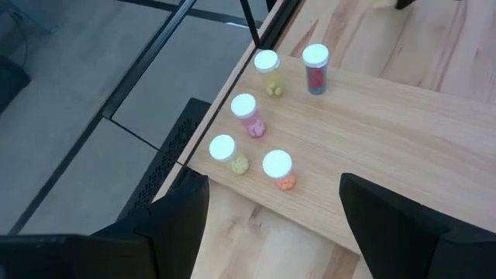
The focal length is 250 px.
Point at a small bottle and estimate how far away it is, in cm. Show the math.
Pixel: (243, 108)
Opposite edges: (240, 120), (258, 111)
Span in pixels = sqrt((258 - 240)^2 + (120 - 111)^2) = 20 px
Actual span ≈ 2.1 cm
Distance = focal length * actual span / span in pixels = 250 * 2.1 / 20 = 26.2 cm
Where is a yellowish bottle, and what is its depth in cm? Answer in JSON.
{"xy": [267, 62], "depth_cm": 27.3}
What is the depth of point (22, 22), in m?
2.426
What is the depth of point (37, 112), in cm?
186.7
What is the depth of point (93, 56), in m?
1.971
